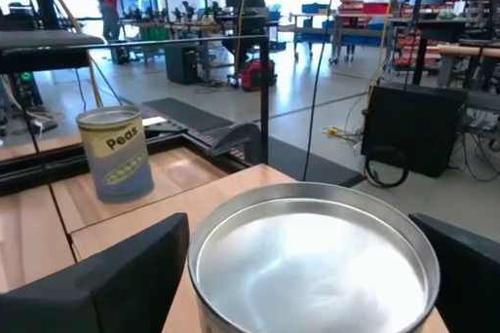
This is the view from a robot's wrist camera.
<question>Suppose wrapping paper unrolled sideways across the frame reached the thin black metal bar at (265,80) first and the silvery-ended can at (109,125) second. Which edge, left or right, did it start at?</question>
<answer>right</answer>
<question>If someone said the silvery-ended can at (109,125) is to the right of the thin black metal bar at (265,80) in this photo, would they be right?</question>
<answer>no</answer>
